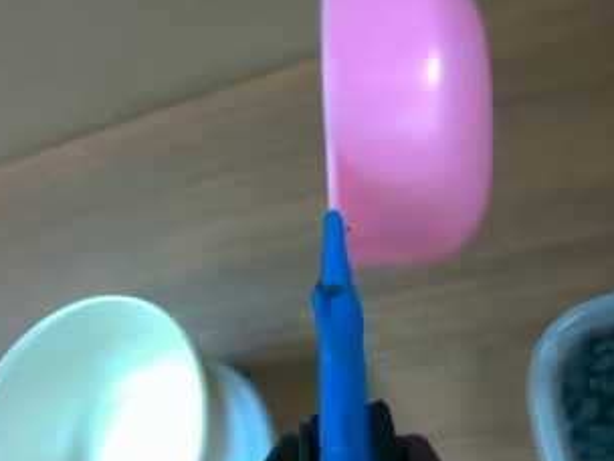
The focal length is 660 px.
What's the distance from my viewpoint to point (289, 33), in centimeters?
approx. 55.4cm

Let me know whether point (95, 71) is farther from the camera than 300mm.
yep

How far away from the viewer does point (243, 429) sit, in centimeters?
approx. 41.4cm

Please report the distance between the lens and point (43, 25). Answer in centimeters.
approx. 54.0cm

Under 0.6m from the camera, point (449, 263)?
yep

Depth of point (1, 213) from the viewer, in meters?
approx. 0.657m

